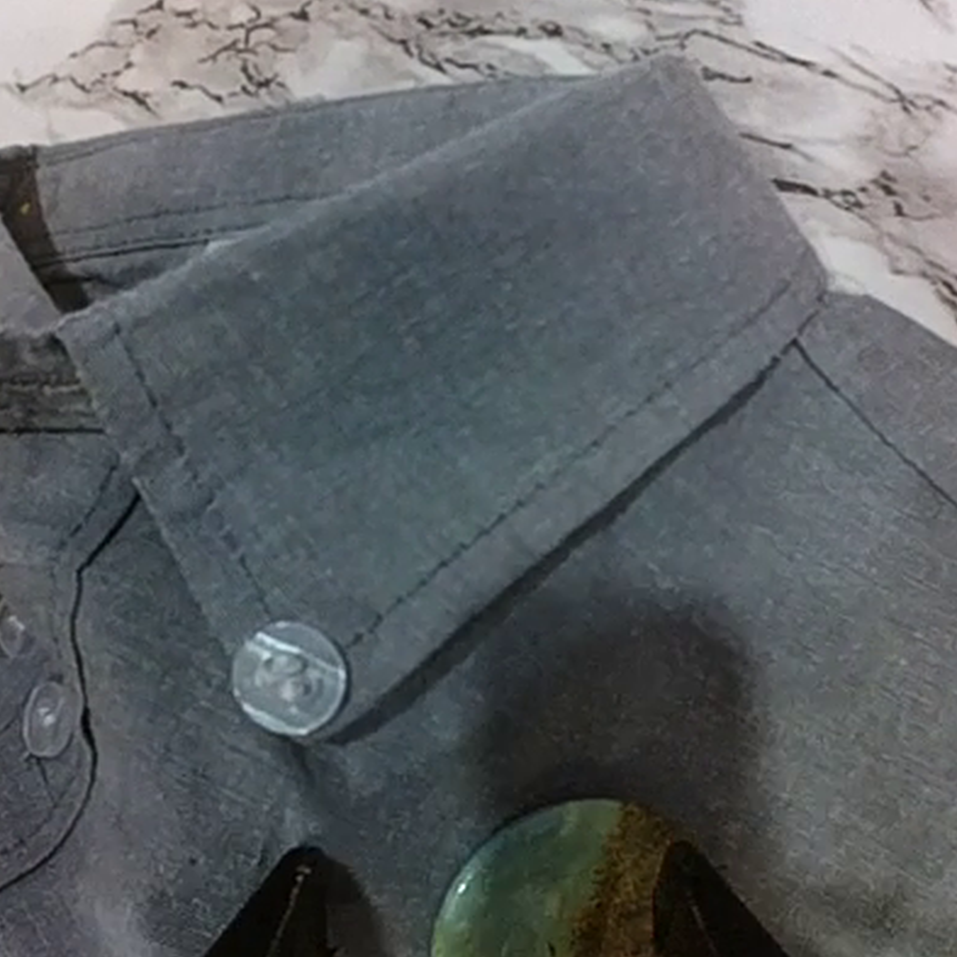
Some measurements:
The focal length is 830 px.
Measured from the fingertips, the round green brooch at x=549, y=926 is 0.013 m away.
